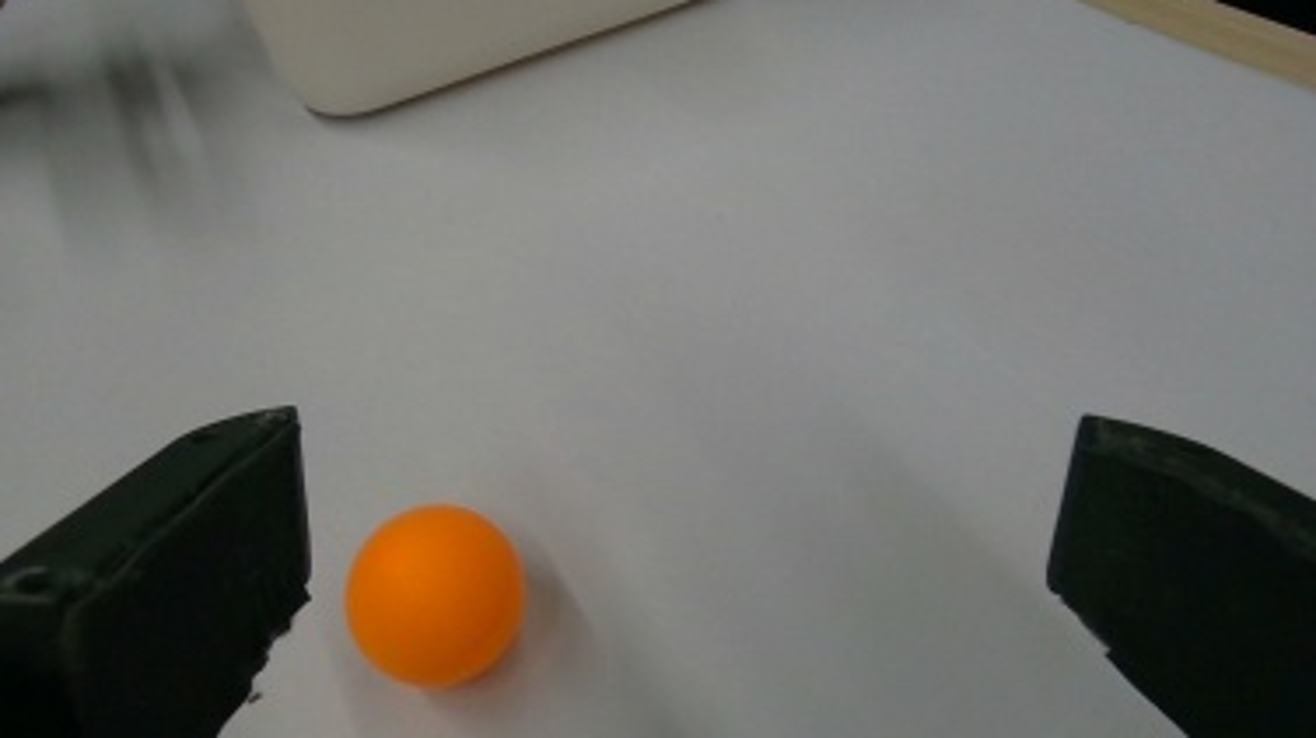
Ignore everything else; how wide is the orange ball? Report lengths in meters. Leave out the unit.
0.038
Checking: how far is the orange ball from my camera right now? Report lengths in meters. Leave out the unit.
0.161
